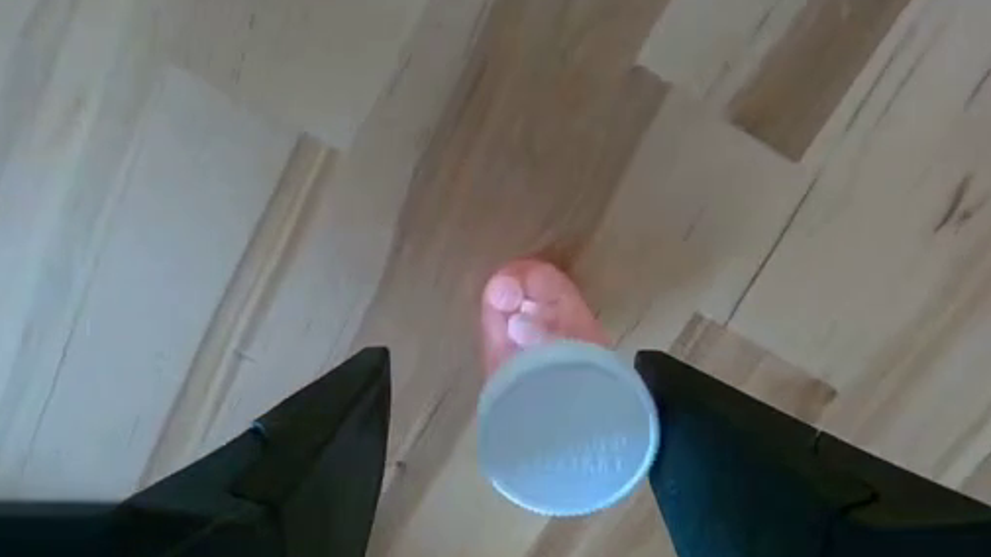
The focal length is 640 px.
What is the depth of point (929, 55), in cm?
13.5
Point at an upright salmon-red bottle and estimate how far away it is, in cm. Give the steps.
Pixel: (564, 426)
Endpoints: (485, 387), (644, 387)
Size in pixels = 644 − 485 = 159 px
True size ≈ 2.3 cm
Depth = focal length × true size / size in pixels = 640 × 2.3 / 159 = 9.3 cm
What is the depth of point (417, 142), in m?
0.142
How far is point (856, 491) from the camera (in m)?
0.061
